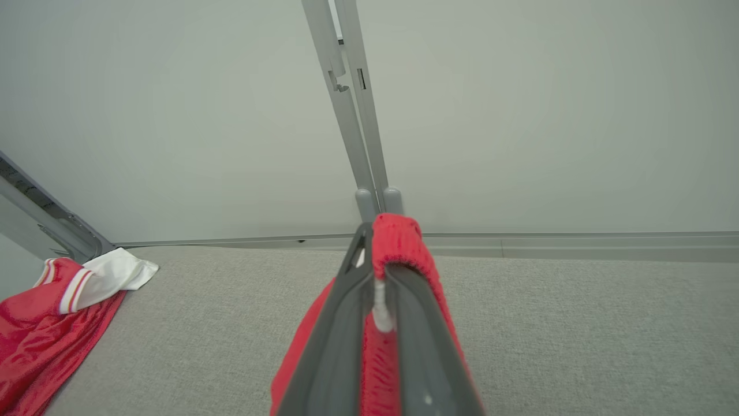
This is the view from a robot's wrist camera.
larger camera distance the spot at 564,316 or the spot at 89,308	the spot at 89,308
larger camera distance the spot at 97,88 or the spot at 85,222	the spot at 85,222
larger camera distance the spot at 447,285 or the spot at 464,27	the spot at 464,27
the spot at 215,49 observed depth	48.0 cm
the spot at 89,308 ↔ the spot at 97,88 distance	46.6 cm
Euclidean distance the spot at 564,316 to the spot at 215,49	62.8 cm
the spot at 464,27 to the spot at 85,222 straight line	126.2 cm
